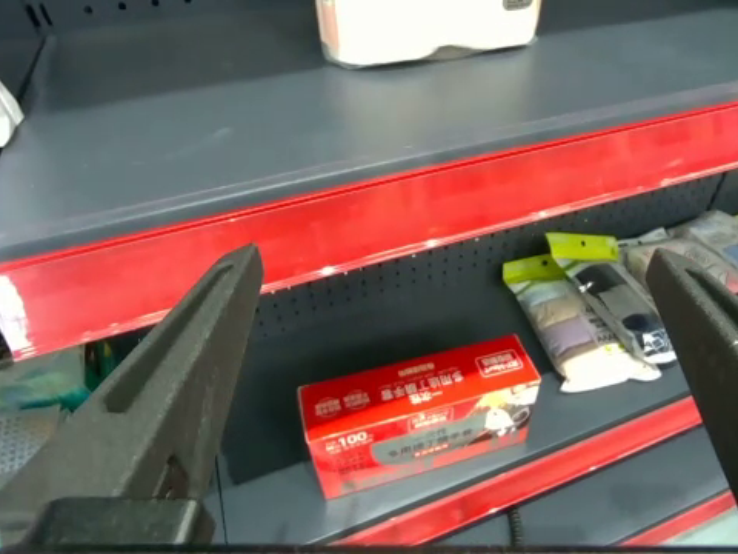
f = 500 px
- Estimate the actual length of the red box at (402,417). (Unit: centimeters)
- 23.9 centimeters.
